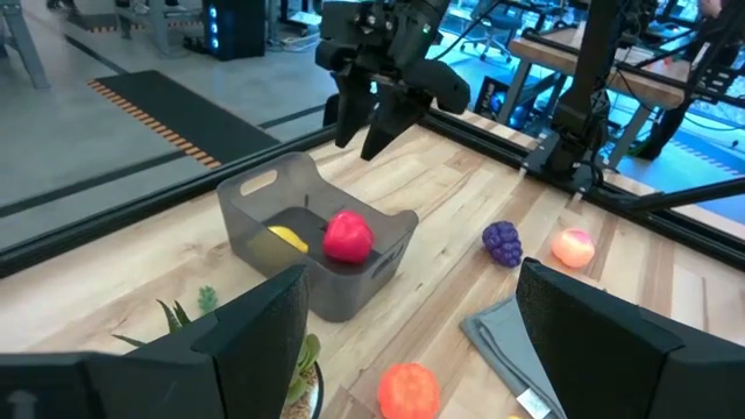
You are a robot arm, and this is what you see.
Question: Along the line the hand is pointing, how far ahead of the fingertips does the red toy fruit at (347, 239) lie, in millimeters? No need to be exact.
Answer: Something like 295 millimetres.

Question: Does the end effector need a leftward or rightward shift to align with the red toy fruit at (347, 239)?
Answer: I'd say left.

